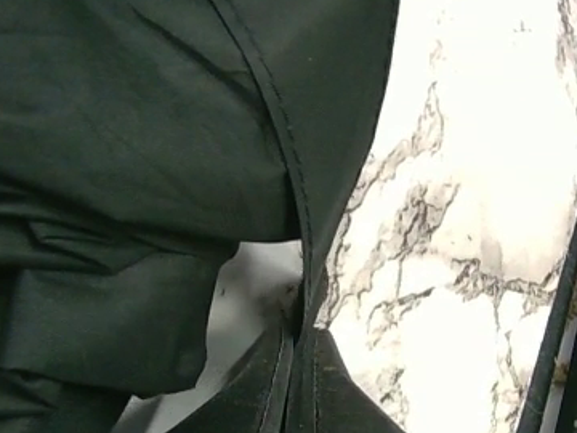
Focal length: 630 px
What distance is the point at (387, 239) from the camera at?
A: 65.3 centimeters
B: 28.2 centimeters
C: 18.5 centimeters
D: 42.9 centimeters
C
Quick one: the point at (188, 204) nearer the lens than the point at (457, 130)?
A: No
B: Yes
B
does the point at (130, 113) sit further than 20 centimeters away from the lens
A: Yes
B: No
B
10 centimeters: is the point at (95, 108) farther than that from the camera?
A: Yes
B: No
B
Of the point at (303, 374) and the point at (528, 254), which has the smaller depth?
A: the point at (528, 254)
B: the point at (303, 374)
B
how far away is the point at (528, 254) from the point at (130, 113)
A: 10.6 centimeters
B: 6.5 centimeters
C: 17.3 centimeters
D: 28.3 centimeters
C
